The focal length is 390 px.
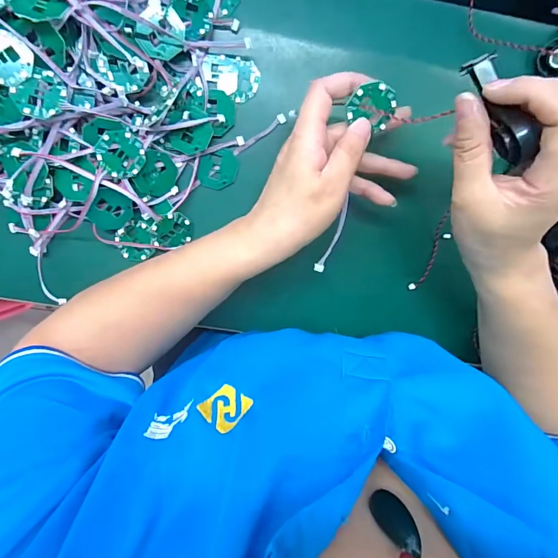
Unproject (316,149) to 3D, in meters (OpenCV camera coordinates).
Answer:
(0.023, -0.082, 0.242)

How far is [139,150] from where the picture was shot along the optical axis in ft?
0.940

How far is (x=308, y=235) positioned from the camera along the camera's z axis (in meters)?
0.248

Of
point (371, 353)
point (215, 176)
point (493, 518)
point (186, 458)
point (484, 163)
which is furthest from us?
point (215, 176)

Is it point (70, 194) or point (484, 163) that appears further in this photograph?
point (70, 194)

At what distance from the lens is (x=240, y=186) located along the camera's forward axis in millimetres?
322

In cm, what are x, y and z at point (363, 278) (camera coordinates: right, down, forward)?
(7.5, -0.2, 34.9)

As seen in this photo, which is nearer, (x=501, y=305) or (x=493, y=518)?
(x=493, y=518)

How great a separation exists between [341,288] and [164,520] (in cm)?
22.7

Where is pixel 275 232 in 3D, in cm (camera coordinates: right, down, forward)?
(-0.3, -3.1, 24.7)

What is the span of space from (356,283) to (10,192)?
0.293 metres

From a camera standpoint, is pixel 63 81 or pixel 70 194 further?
pixel 70 194

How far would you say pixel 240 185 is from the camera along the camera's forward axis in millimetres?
322

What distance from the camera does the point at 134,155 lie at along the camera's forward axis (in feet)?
0.943

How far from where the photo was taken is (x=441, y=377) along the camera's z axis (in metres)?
0.246

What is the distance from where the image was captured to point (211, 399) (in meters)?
0.220

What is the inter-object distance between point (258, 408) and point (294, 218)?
112 mm

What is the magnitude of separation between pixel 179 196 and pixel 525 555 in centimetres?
28.9

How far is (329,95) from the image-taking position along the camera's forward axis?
0.802 ft

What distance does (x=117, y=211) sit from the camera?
0.303 meters

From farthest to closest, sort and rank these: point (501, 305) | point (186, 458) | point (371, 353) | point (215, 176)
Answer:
point (215, 176) > point (501, 305) > point (371, 353) > point (186, 458)

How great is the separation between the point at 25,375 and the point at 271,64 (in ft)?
0.934

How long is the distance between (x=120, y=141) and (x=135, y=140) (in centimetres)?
1.1
